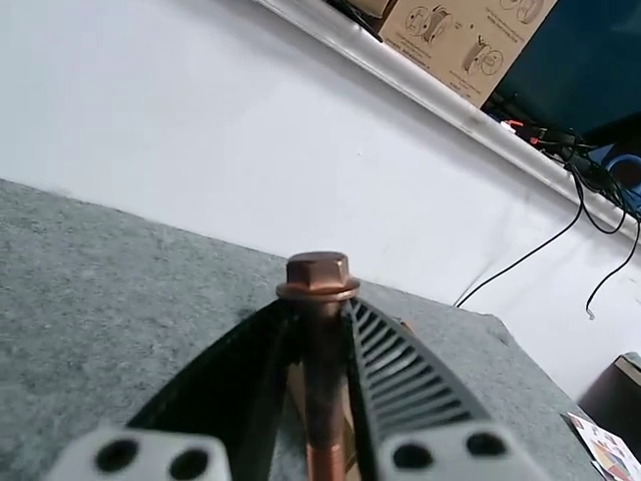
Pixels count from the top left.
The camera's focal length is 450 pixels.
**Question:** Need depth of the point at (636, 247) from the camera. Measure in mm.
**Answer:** 820 millimeters

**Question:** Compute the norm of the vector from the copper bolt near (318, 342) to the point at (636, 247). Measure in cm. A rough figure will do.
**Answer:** 91 centimeters

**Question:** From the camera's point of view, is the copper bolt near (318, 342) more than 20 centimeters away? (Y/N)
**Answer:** N

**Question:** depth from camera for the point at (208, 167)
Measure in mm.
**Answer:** 466 millimeters

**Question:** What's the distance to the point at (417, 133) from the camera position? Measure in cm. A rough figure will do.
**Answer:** 54 centimeters

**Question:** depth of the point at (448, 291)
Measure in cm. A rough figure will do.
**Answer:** 72 centimeters

